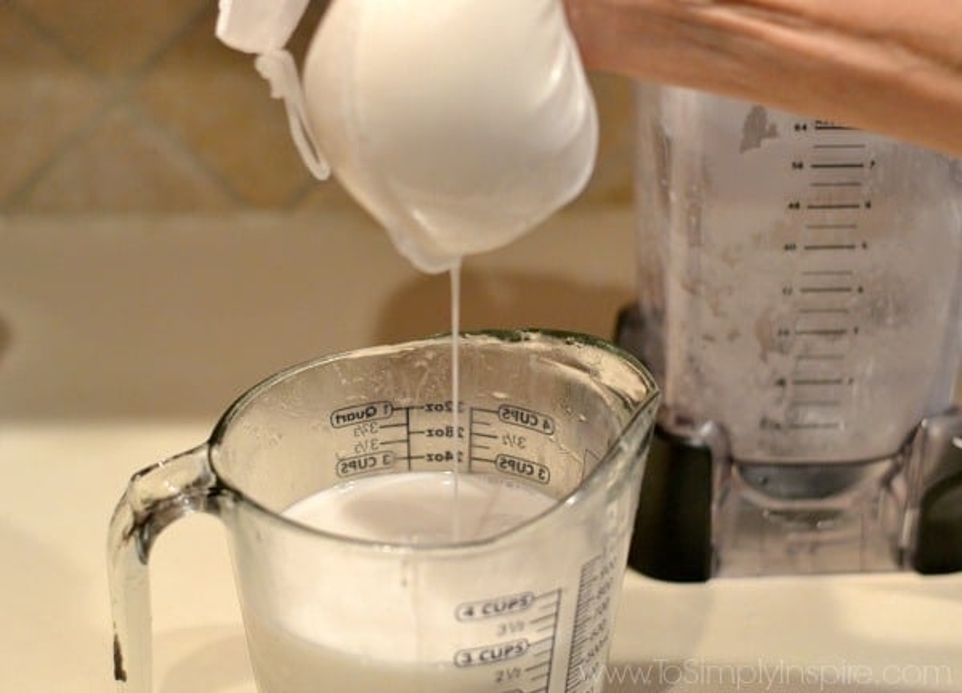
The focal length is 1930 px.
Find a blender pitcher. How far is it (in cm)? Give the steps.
Pixel: (797, 340)
Edges: (768, 109), (821, 571)
Span in the image = √((821 − 768)² + (571 − 109)²) = 465 px
True span ≈ 19.5 cm
Depth = focal length × true span / span in the image = 1930 × 19.5 / 465 = 80.9 cm
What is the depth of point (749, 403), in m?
0.816
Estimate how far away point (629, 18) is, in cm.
68.8
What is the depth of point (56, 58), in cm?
107.4
